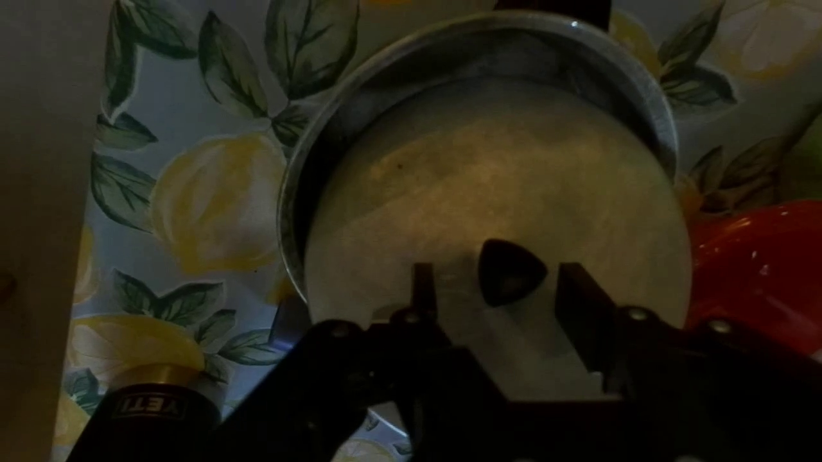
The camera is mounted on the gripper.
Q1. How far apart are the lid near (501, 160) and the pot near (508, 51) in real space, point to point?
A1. 4.1cm

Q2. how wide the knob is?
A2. 2.3cm

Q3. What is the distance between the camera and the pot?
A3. 17.5cm

